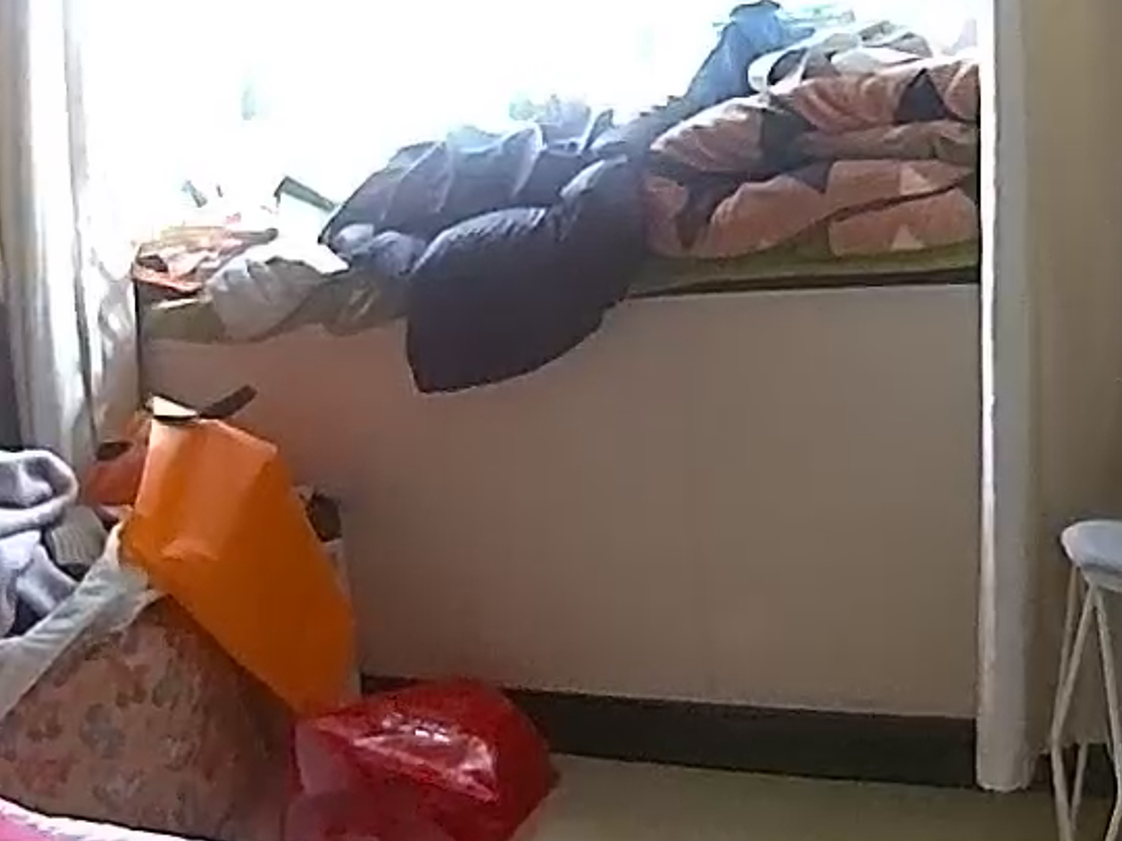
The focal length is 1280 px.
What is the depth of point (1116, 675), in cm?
120.1
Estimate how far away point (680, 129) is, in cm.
154.2
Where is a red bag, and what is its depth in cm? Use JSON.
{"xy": [418, 758], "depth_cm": 157.8}
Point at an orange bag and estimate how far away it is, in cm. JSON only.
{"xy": [237, 561], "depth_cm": 157.3}
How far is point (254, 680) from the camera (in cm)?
164.2
